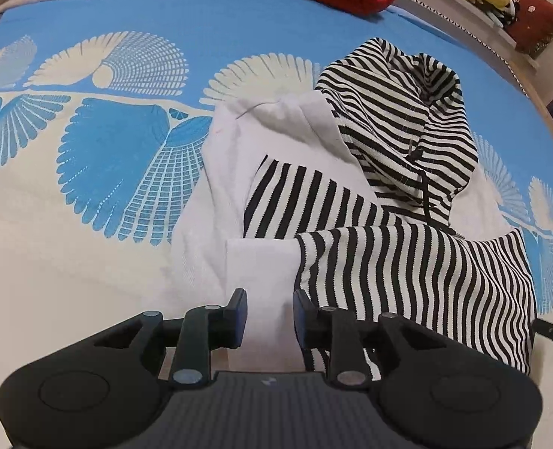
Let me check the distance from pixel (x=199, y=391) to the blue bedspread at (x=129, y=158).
Roughly 9.8 in.
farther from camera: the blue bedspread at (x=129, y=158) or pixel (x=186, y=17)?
Pixel (x=186, y=17).
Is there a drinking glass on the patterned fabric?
No, there is no drinking glass in view.
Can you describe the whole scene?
A crumpled garment or cloth with black and white stripes and plain white parts lies on a blue and cream fabric printed with shell-like fans. A black gripper reaches in from the bottom. Parts of red and patterned items show along the top edge.
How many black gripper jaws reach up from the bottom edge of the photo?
Two jaws
